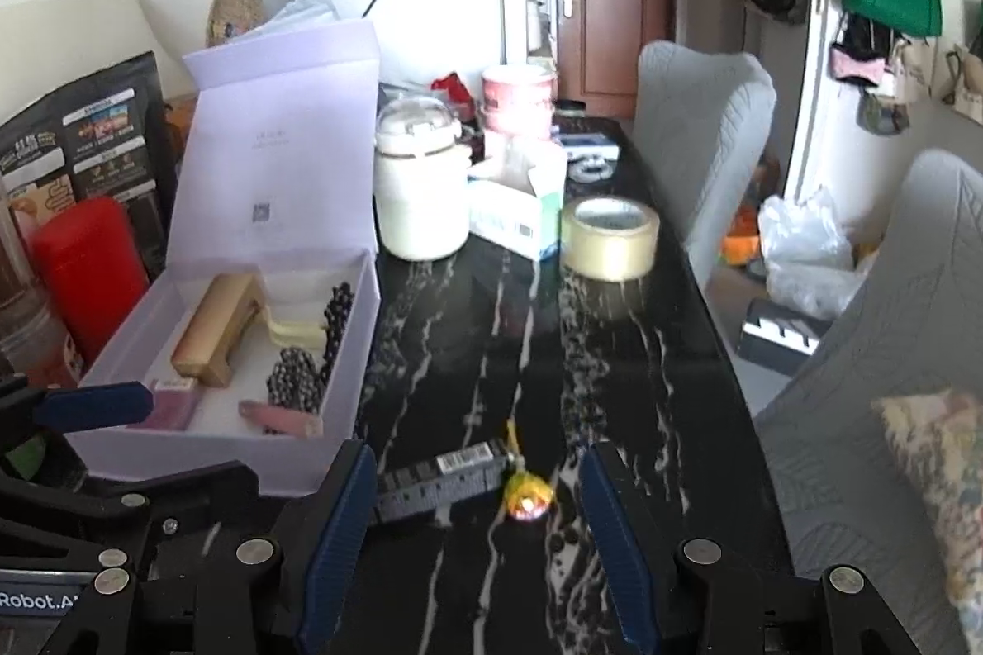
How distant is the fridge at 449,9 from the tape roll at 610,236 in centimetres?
73.8 cm
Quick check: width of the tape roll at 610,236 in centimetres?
9.7 cm
